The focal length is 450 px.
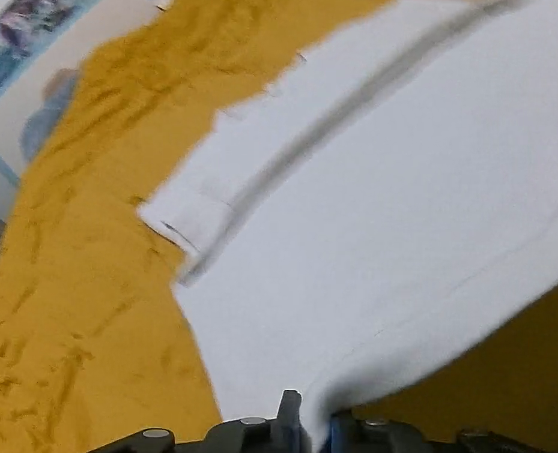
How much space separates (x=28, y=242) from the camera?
939 mm

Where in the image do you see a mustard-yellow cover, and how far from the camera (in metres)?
(87, 279), 0.566 metres

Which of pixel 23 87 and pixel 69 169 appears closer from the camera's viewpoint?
pixel 69 169

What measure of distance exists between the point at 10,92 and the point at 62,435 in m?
1.940

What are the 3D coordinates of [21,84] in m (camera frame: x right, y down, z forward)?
(-1.189, -0.696, 1.756)

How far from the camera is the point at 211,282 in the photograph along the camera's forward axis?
0.357 meters

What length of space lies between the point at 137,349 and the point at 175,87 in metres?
0.886

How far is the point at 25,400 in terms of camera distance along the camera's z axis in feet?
1.486

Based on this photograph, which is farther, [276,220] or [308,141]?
[308,141]

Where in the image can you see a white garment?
(424,184)

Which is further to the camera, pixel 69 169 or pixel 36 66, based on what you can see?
pixel 36 66

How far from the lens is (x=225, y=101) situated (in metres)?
0.748

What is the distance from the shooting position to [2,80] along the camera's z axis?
1.724m

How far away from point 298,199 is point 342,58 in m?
0.292

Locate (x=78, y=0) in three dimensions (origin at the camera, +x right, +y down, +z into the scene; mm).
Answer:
(-920, -1063, 1718)

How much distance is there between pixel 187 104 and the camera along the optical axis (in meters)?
0.892

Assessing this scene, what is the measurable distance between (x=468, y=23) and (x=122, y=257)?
490mm

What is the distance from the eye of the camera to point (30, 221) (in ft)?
3.380

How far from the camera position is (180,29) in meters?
1.452
